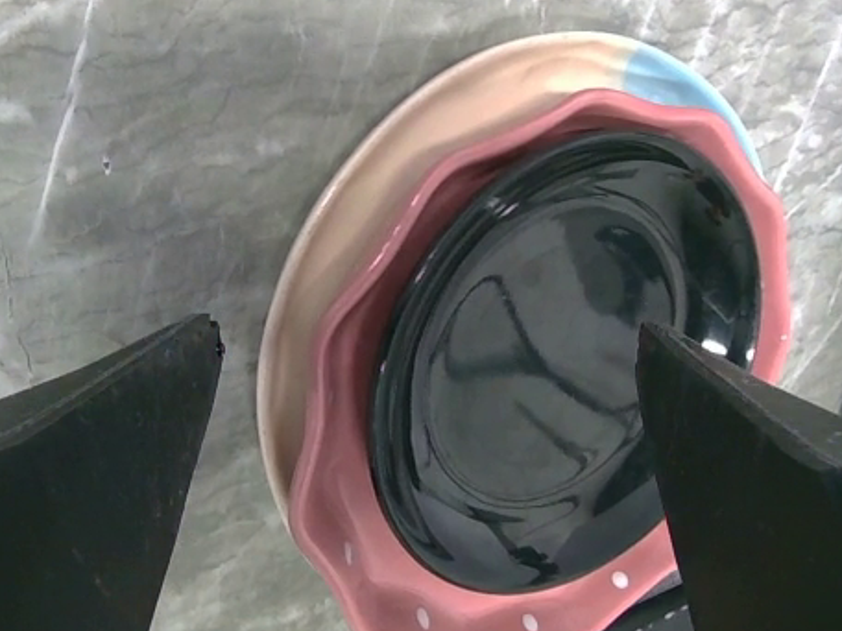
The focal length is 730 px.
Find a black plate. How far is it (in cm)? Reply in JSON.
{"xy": [514, 462], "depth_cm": 22.8}
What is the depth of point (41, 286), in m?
0.171
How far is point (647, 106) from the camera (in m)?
0.210
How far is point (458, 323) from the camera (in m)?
0.203
